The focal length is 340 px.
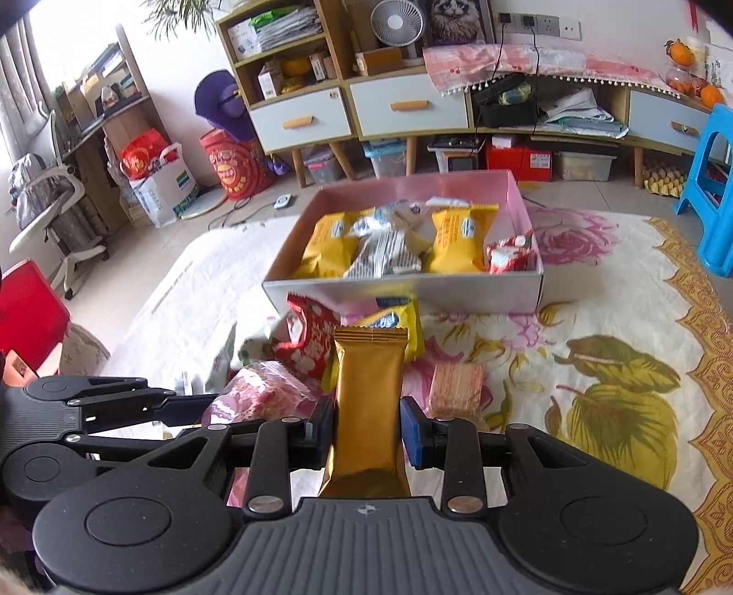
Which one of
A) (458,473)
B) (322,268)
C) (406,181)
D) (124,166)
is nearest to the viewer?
(458,473)

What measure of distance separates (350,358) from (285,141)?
1.20 meters

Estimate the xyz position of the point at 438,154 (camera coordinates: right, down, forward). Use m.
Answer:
(0.239, -0.585, 1.054)

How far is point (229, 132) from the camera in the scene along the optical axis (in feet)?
3.65

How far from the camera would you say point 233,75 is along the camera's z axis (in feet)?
3.31

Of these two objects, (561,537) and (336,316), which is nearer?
(561,537)

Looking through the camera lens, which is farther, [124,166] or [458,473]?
[124,166]

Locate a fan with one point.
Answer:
(397,23)

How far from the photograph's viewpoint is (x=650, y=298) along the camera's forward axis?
245 mm

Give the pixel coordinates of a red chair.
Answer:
[27,311]

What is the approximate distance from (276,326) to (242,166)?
1.30 metres

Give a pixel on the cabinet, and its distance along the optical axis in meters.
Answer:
[407, 107], 0.908 meters

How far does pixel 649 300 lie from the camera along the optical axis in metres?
0.24

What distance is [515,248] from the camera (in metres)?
0.27

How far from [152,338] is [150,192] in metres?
1.41

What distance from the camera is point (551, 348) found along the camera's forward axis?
24.4 cm

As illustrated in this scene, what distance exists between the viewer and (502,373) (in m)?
0.24

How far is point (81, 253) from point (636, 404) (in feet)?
7.68

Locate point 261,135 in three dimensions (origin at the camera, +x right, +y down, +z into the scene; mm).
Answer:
(-398, -700, 1085)

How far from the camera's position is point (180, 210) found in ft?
4.88
